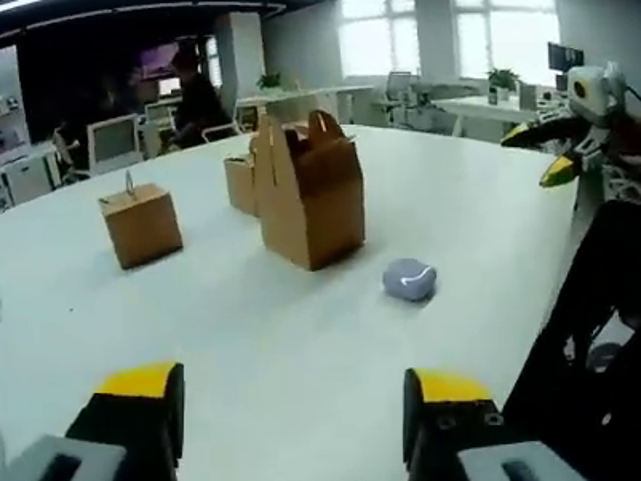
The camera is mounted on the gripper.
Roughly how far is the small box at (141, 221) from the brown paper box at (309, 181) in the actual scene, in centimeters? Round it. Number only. 23
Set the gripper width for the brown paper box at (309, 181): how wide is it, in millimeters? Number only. 130
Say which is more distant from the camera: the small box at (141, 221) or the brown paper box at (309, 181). small box
